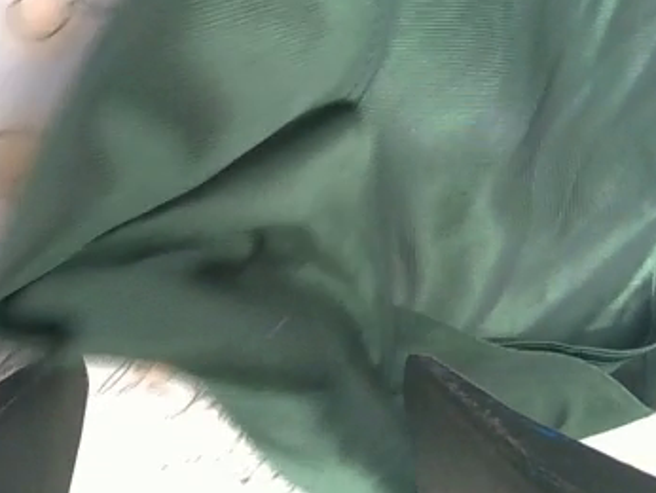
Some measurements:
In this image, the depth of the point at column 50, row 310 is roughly 133 mm.
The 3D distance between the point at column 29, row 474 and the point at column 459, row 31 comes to 119 mm.
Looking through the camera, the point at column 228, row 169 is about 142 mm away.
